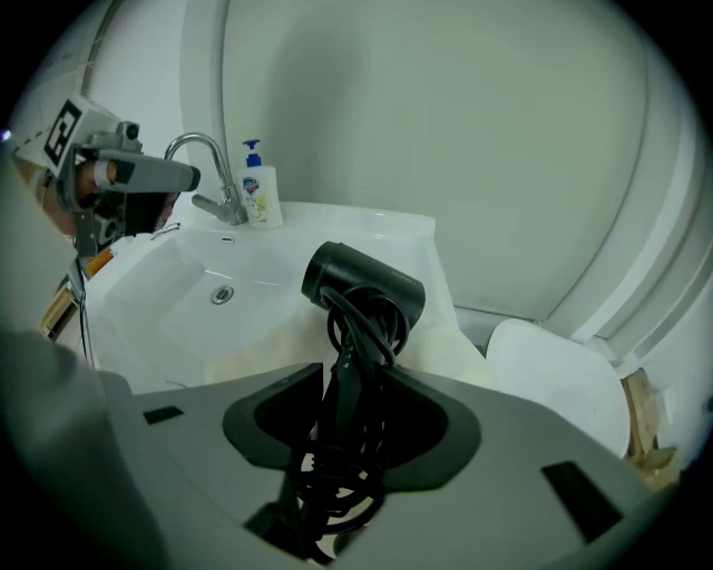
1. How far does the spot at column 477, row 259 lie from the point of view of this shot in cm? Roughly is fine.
Around 53 centimetres.
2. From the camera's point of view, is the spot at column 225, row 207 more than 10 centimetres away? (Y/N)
Y.
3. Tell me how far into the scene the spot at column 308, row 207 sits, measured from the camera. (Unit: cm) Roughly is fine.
Around 41 centimetres.
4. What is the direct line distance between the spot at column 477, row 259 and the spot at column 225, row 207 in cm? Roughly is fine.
Around 79 centimetres.
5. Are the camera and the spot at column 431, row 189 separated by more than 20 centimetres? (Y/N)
Y.
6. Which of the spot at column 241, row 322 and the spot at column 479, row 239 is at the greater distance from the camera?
The spot at column 479, row 239.
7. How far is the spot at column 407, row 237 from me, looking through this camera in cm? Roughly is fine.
Around 38 centimetres.
